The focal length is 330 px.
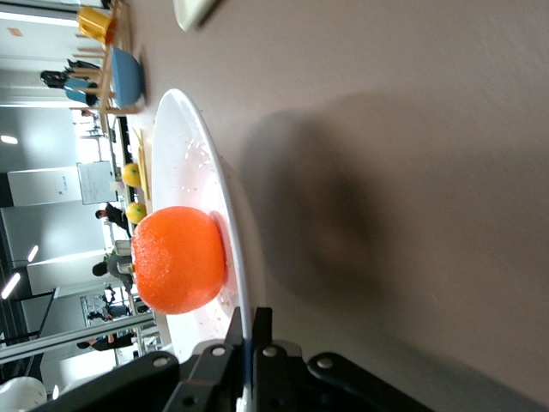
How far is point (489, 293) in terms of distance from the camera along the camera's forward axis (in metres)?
0.11

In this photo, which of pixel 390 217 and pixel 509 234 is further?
pixel 390 217

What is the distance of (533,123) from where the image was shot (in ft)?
0.31

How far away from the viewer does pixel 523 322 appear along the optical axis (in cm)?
10.2

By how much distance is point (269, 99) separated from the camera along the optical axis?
0.23 metres

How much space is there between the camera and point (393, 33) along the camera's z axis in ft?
0.43

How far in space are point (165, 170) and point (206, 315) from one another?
0.401ft

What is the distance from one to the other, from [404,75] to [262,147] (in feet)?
0.44

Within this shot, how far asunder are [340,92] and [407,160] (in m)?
0.05

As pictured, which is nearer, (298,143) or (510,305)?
(510,305)

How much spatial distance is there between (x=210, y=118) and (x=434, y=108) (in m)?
0.27

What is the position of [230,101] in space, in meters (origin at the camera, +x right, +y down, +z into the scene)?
(-0.042, -0.095, 0.297)

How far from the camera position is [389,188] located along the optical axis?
145 millimetres

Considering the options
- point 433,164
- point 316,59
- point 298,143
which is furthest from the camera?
point 298,143

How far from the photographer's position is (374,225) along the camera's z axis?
0.509 ft

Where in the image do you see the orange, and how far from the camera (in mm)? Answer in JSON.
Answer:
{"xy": [179, 258], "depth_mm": 205}

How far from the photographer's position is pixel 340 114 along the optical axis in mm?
167

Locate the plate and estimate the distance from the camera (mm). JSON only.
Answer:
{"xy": [193, 164], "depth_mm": 247}

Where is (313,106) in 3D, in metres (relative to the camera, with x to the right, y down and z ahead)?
(0.021, -0.057, 0.187)
